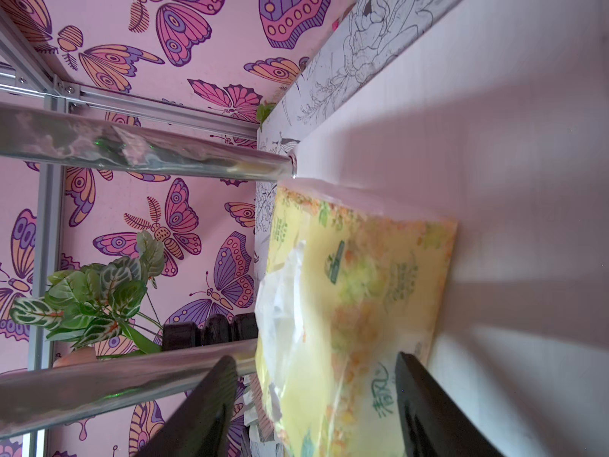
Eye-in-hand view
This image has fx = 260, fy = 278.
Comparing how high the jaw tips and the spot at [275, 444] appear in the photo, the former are higher.
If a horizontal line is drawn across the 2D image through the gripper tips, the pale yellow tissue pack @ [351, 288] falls above it.
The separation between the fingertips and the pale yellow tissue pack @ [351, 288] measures 3 cm.
